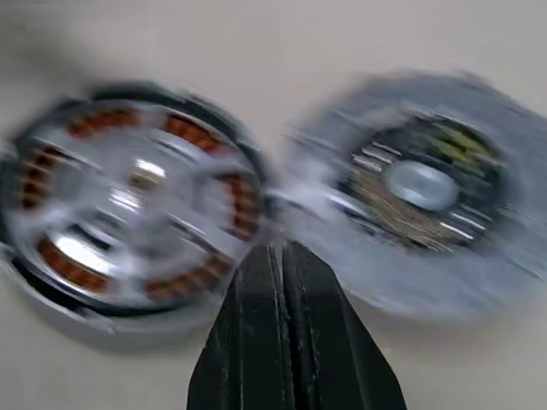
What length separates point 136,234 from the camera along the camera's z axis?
14.6cm

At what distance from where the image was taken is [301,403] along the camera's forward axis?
6.5 cm

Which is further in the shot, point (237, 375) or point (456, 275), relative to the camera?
point (456, 275)

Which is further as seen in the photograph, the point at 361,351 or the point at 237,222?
the point at 237,222

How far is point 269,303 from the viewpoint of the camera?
0.251 ft

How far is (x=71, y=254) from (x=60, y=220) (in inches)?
0.47

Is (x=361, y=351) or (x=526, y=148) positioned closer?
(x=361, y=351)

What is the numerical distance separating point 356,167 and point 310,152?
17 mm

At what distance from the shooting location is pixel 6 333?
135 mm

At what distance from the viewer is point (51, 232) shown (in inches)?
5.57

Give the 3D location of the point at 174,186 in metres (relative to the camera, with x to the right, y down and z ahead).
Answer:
(-0.032, -0.006, 0.157)

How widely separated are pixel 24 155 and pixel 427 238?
0.13 meters

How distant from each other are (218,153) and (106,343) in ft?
0.23

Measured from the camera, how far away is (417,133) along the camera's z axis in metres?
0.17

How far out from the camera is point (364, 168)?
169 millimetres

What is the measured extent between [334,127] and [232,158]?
0.129 feet

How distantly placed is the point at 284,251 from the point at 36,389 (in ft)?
0.28

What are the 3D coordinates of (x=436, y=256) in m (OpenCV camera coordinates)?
(0.047, 0.015, 0.151)

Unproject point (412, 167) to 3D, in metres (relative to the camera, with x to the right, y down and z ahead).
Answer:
(0.045, -0.012, 0.167)

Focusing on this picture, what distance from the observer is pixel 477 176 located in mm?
163

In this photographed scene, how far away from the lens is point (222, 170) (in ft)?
0.54
